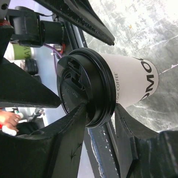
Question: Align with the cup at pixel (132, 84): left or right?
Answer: Right, that's it.

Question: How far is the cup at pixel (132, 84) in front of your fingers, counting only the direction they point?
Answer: Close to 2.6 cm.

